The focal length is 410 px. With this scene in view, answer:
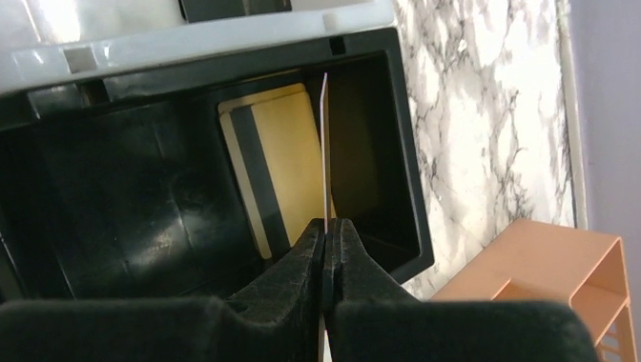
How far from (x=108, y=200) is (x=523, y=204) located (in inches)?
13.65

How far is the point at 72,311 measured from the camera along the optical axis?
3.5 cm

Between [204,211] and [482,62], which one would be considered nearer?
[204,211]

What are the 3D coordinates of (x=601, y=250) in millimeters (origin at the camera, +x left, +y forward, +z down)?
(-214, 299, 53)

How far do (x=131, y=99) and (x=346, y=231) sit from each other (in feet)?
0.255

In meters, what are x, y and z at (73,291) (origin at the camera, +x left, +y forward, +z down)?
(0.112, 0.196, 0.050)

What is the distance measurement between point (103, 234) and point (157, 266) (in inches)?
1.18

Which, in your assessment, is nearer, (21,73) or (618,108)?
(21,73)

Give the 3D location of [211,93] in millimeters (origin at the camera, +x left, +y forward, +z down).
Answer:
(56, 217, -45)

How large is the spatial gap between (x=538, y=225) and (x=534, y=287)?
0.273 ft

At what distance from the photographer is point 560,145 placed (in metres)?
0.409

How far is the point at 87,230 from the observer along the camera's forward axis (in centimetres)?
19.7

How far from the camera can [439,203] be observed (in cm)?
32.2

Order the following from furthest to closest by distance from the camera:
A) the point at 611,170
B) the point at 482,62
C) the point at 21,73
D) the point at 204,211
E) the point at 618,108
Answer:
the point at 611,170 → the point at 618,108 → the point at 482,62 → the point at 204,211 → the point at 21,73

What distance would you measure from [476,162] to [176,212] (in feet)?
0.793

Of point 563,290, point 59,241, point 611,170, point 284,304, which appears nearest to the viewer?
point 284,304

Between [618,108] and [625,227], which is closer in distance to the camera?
[618,108]

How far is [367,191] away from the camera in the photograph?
8.92 inches

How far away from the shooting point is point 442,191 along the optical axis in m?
0.322

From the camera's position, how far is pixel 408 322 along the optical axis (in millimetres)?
32

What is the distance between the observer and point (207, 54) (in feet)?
0.466

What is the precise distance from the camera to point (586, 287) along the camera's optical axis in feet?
1.115

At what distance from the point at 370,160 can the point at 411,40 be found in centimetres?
12.3
